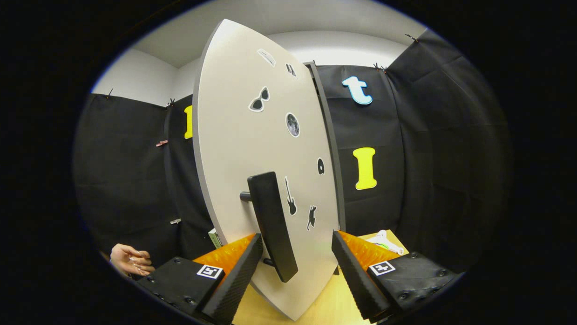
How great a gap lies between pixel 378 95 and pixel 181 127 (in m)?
1.503

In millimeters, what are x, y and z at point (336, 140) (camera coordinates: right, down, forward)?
(305, -162, 925)

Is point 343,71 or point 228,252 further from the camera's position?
point 343,71

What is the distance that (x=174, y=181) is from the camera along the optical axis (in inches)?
36.23

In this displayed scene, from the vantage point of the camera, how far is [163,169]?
0.868 meters

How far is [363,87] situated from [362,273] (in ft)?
3.965

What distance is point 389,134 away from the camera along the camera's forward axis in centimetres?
87.5

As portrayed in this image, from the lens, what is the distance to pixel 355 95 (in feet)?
2.965

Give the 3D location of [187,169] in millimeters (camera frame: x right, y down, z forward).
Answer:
(-729, 50, 927)

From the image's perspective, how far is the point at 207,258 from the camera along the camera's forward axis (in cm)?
8.3

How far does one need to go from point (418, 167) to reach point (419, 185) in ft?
0.466

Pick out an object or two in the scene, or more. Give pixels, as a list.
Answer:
- grey cabinet door [235,136]
- wooden table [329,308]

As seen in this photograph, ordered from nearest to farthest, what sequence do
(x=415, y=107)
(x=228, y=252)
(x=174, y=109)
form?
(x=228, y=252) < (x=415, y=107) < (x=174, y=109)

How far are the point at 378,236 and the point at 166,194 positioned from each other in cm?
144.2

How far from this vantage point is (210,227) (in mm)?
920

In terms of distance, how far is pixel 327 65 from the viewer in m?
0.928

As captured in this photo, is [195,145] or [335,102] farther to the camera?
[335,102]

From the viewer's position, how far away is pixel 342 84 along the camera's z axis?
91.6 cm
